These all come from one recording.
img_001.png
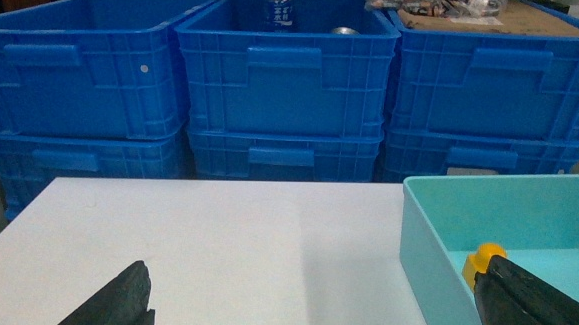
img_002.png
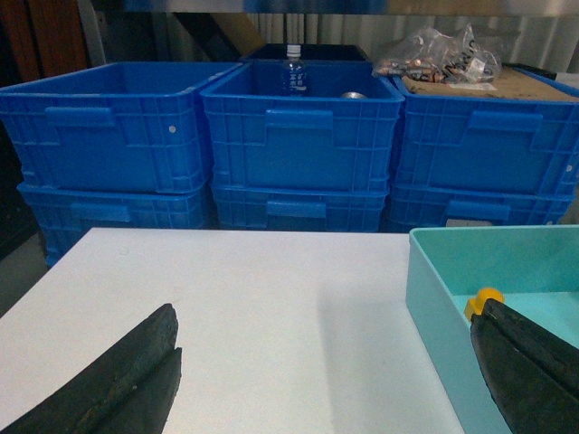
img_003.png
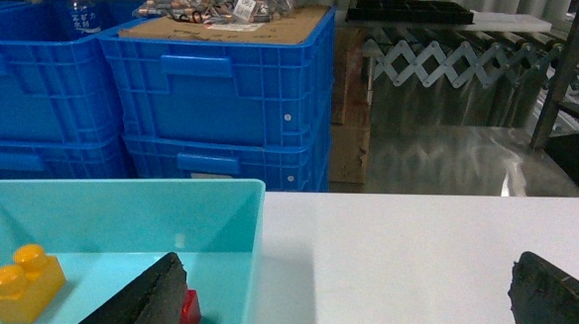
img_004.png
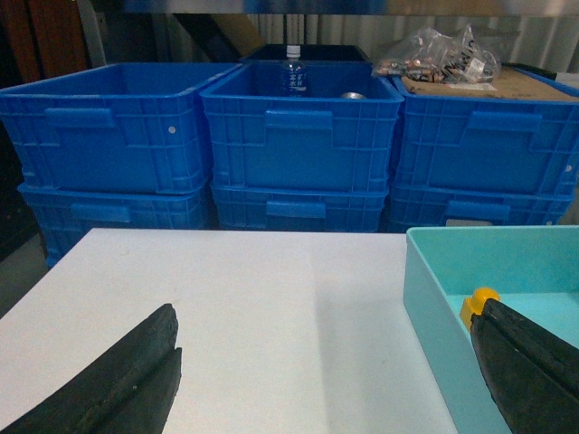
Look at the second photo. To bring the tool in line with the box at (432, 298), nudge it right.
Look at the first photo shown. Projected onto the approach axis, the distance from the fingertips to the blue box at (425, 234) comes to 218 mm.
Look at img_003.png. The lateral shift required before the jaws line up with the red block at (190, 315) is 117 mm to the left.
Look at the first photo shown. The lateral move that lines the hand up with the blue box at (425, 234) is 125 mm to the right.
